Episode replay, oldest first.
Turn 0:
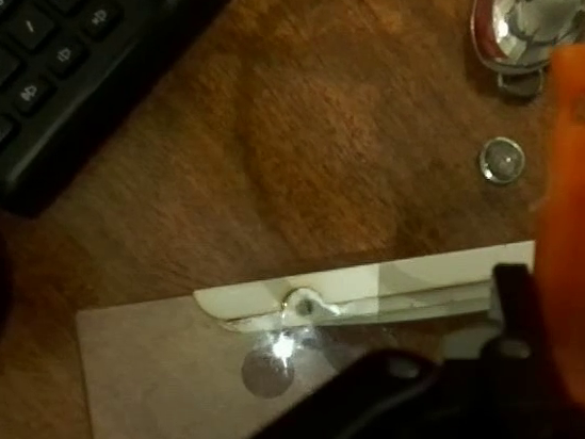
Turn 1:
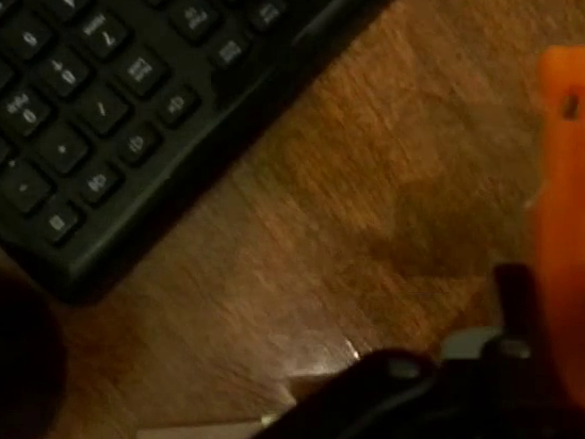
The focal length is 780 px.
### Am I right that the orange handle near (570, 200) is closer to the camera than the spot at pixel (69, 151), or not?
Yes.

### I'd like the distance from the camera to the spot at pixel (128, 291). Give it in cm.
30.7 cm.

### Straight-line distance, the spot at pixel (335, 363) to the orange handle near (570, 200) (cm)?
16.6 cm.

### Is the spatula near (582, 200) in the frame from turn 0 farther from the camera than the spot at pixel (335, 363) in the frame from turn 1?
No.

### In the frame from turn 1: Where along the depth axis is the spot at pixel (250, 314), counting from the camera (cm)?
30.1 cm.

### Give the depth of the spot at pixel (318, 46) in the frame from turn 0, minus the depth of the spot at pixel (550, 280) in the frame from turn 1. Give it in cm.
17.8 cm.

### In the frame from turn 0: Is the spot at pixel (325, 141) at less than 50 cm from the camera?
Yes.

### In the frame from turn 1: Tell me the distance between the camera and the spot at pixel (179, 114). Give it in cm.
28.3 cm.

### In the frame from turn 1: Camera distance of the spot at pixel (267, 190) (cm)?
30.2 cm.

